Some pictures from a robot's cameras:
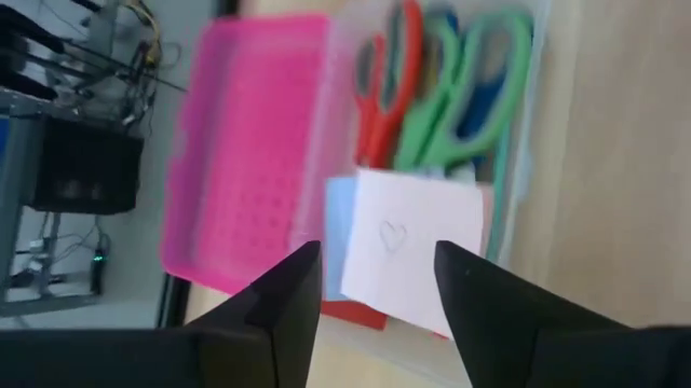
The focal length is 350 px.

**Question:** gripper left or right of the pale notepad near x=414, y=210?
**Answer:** Left

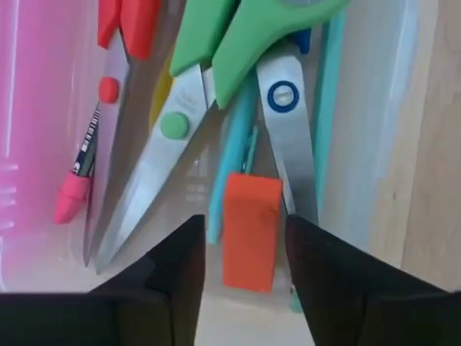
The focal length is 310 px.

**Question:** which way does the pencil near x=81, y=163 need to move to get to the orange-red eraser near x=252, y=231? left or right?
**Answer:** Right

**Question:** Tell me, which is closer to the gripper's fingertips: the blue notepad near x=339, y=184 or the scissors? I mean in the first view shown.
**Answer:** The blue notepad

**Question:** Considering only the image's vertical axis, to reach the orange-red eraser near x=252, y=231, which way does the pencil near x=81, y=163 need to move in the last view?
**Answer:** Down

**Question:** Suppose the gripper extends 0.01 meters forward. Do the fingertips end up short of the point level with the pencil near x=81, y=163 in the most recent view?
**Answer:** Yes

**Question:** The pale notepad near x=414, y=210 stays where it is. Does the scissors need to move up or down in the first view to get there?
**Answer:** Down

